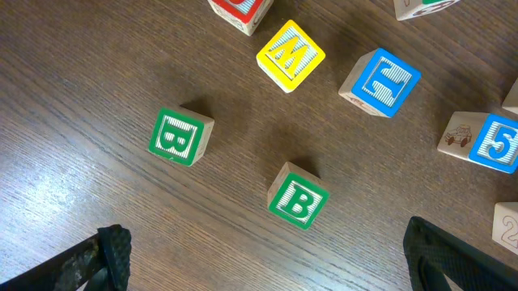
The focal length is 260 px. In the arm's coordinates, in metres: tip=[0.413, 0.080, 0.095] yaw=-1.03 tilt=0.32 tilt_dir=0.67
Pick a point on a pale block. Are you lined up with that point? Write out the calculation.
Pale block: at (506, 209)
Where the gripper would land: (264, 172)
Error right in the picture ≈ 0.172 m
Error up in the picture ≈ -0.022 m
Picture right, in the arm's axes = (cos(yaw), sin(yaw)) = (cos(-1.03), sin(-1.03)) = (0.515, -0.857)
Picture up, in the arm's axes = (-sin(yaw), cos(yaw)) = (0.857, 0.515)
Move = error right · picture right + error up · picture up = 0.172 · (0.515, -0.857) + (-0.022) · (0.857, 0.515) = (0.070, -0.159) m
New position = tip + move = (0.413, 0.080) + (0.070, -0.159) = (0.483, -0.079) m
Length of the move = √(0.070² + (-0.159)²) = 0.174 m
Lined up (within 0.02 m)? 0.174 ≥ 0.02, so no
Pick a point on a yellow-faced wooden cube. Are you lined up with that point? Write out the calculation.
Yellow-faced wooden cube: at (290, 56)
Where the gripper would land: (264, 172)
Error right in the picture ≈ 0.015 m
Error up in the picture ≈ 0.077 m
Picture right, in the arm's axes = (cos(yaw), sin(yaw)) = (cos(-1.03), sin(-1.03)) = (0.515, -0.857)
Picture up, in the arm's axes = (-sin(yaw), cos(yaw)) = (0.857, 0.515)
Move = error right · picture right + error up · picture up = 0.015 · (0.515, -0.857) + 0.077 · (0.857, 0.515) = (0.074, 0.027) m
New position = tip + move = (0.413, 0.080) + (0.074, 0.027) = (0.487, 0.107) m
Length of the move = √(0.074² + 0.027²) = 0.079 m
Lined up (within 0.02 m)? 0.079 ≥ 0.02, so no
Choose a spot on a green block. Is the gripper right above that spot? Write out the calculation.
Green block: at (182, 130)
Where the gripper would land: (264, 172)
Error right in the picture ≈ -0.050 m
Error up in the picture ≈ 0.033 m
Picture right, in the arm's axes = (cos(yaw), sin(yaw)) = (cos(-1.03), sin(-1.03)) = (0.515, -0.857)
Picture up, in the arm's axes = (-sin(yaw), cos(yaw)) = (0.857, 0.515)
Move = error right · picture right + error up · picture up = -0.050 · (0.515, -0.857) + 0.033 · (0.857, 0.515) = (0.003, 0.060) m
New position = tip + move = (0.413, 0.080) + (0.003, 0.060) = (0.416, 0.140) m
Length of the move = √(0.003² + 0.060²) = 0.060 m
Lined up (within 0.02 m)? 0.060 ≥ 0.02, so no
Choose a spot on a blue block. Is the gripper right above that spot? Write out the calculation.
Blue block: at (384, 86)
Where the gripper would land: (264, 172)
Error right in the picture ≈ 0.071 m
Error up in the picture ≈ 0.061 m
Picture right, in the arm's axes = (cos(yaw), sin(yaw)) = (cos(-1.03), sin(-1.03)) = (0.515, -0.857)
Picture up, in the arm's axes = (-sin(yaw), cos(yaw)) = (0.857, 0.515)
Move = error right · picture right + error up · picture up = 0.071 · (0.515, -0.857) + 0.061 · (0.857, 0.515) = (0.089, -0.029) m
New position = tip + move = (0.413, 0.080) + (0.089, -0.029) = (0.502, 0.051) m
Length of the move = √(0.089² + (-0.029)²) = 0.094 m
Lined up (within 0.02 m)? 0.094 ≥ 0.02, so no
